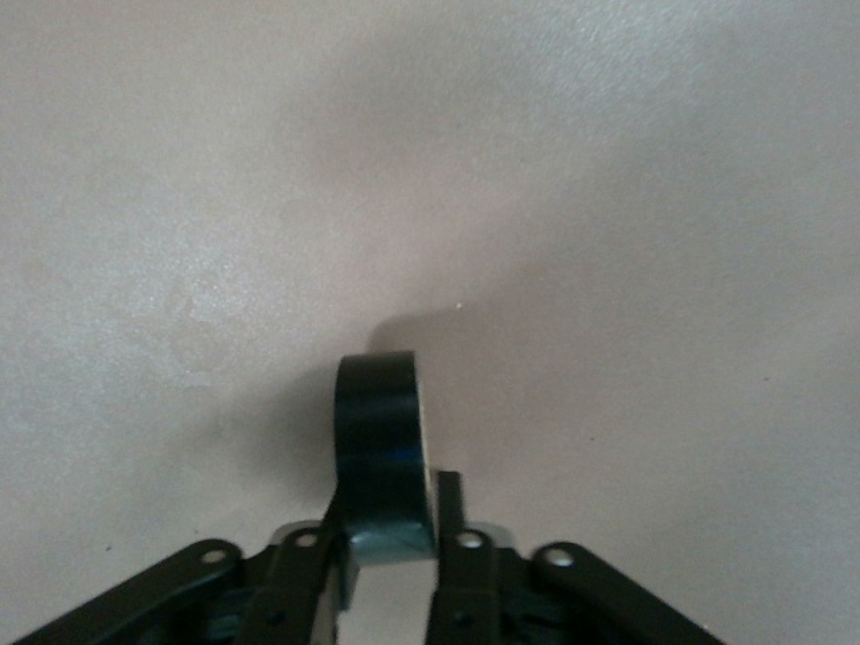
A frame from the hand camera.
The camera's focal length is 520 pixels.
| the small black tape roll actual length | 5.2 cm |
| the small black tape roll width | 2.1 cm |
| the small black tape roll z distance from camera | 12.3 cm |
